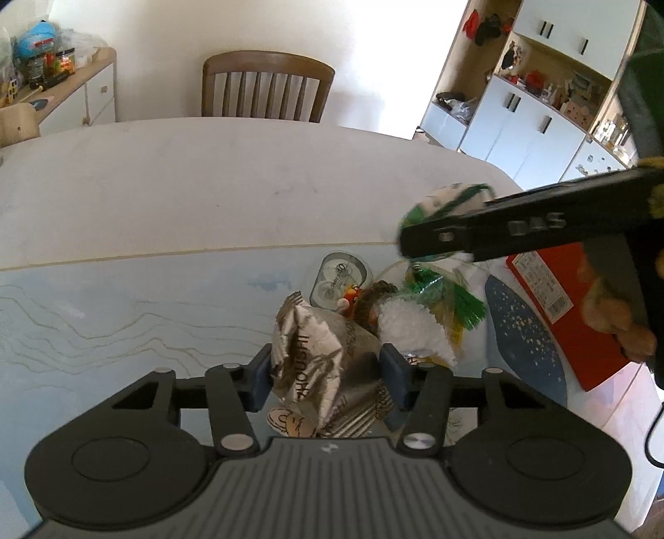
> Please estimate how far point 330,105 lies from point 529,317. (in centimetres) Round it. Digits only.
112
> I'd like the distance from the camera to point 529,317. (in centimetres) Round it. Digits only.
30
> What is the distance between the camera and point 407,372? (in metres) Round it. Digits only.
0.11
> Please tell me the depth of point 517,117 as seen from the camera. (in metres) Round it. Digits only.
1.82
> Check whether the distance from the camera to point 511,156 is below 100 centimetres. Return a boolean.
false
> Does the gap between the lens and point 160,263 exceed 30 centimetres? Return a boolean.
false
